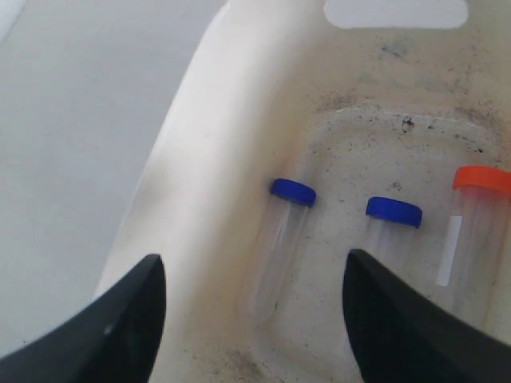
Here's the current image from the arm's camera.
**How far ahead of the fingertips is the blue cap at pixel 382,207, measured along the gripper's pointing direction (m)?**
Close to 0.129 meters.

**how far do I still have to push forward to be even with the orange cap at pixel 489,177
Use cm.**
Close to 11.6 centimeters.

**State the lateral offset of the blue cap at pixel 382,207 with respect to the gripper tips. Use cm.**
About 8.5 centimeters to the right, I think.

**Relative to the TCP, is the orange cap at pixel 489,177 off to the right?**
Yes

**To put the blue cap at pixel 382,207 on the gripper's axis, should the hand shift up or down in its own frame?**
You'd move down.

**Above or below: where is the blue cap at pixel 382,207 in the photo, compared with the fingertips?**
In the photo, the blue cap at pixel 382,207 is above the fingertips.

